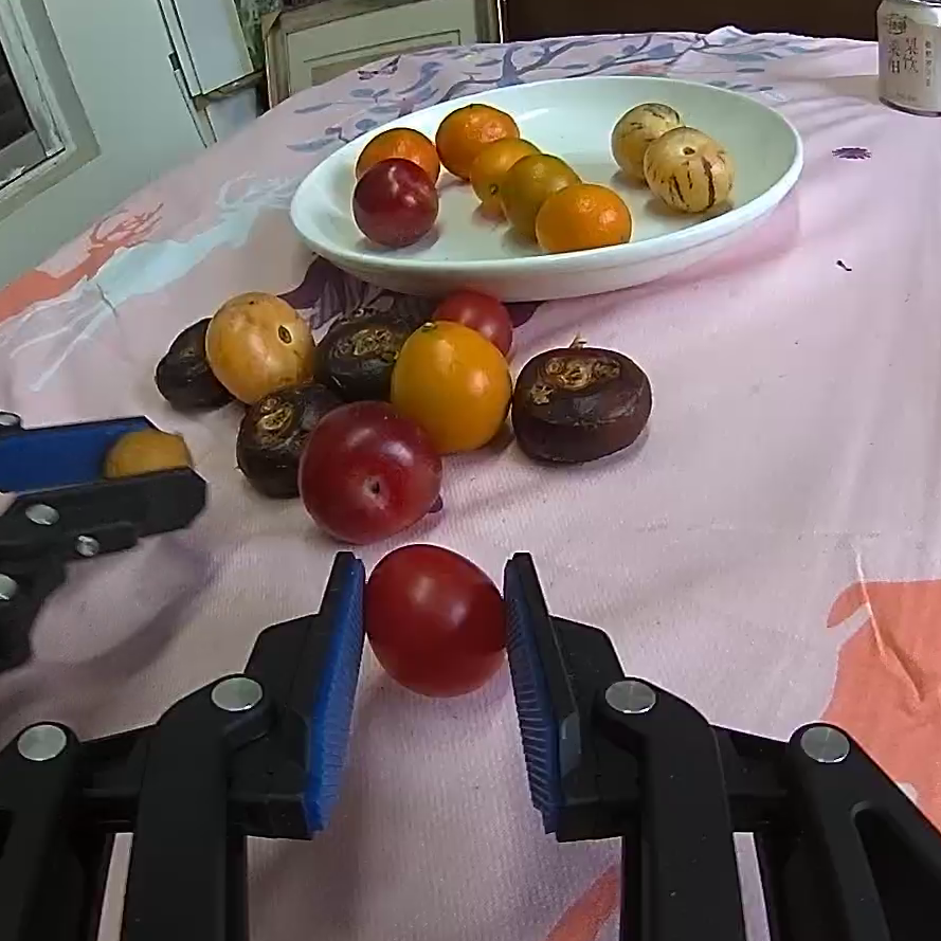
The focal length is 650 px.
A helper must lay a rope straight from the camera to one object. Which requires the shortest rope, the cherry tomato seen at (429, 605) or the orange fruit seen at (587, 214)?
the cherry tomato
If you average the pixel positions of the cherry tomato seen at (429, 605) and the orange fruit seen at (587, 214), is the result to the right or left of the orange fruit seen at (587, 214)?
left
